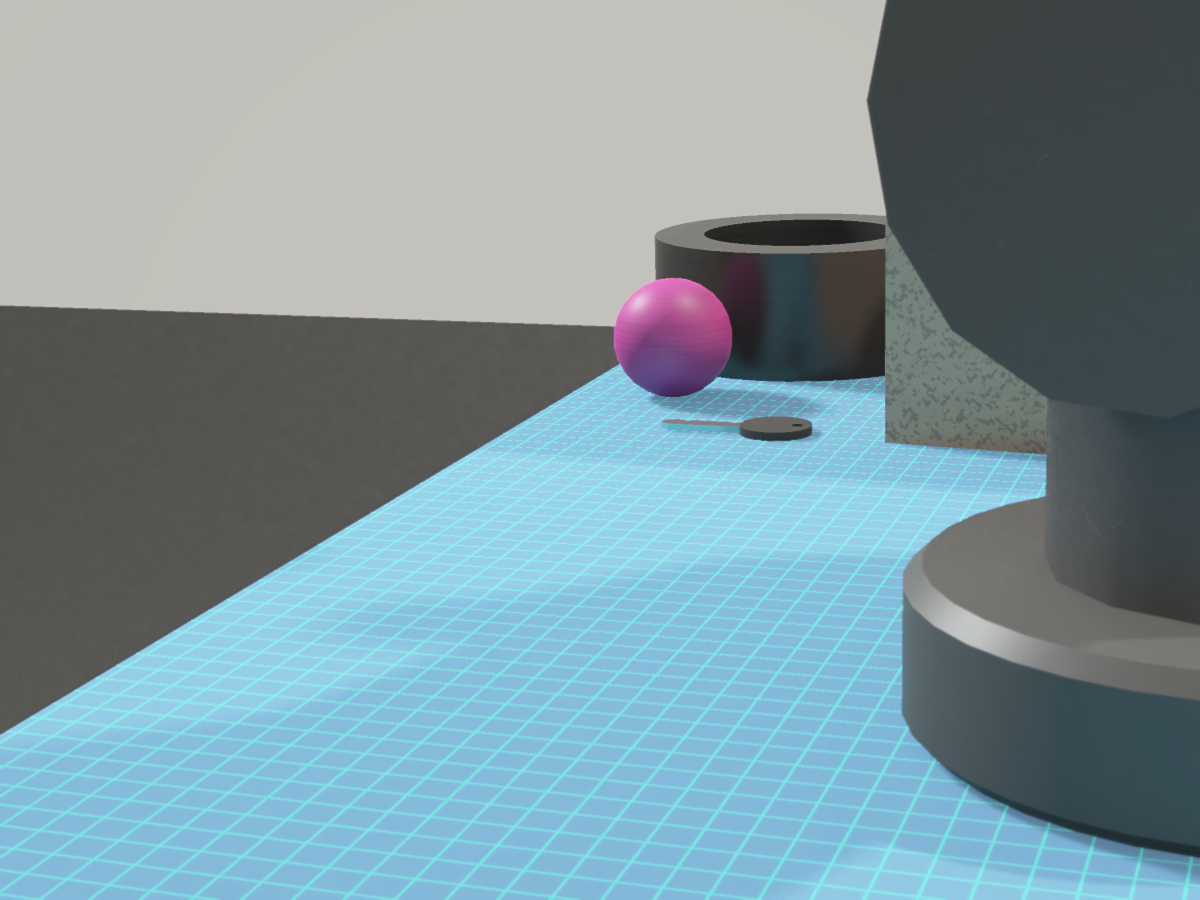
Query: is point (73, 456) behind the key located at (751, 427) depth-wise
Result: yes
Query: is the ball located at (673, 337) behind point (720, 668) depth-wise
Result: yes
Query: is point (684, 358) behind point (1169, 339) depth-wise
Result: yes
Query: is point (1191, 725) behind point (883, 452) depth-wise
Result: no
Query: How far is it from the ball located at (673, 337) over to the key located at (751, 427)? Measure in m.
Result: around 0.057 m
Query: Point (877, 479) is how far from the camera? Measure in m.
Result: around 0.639 m
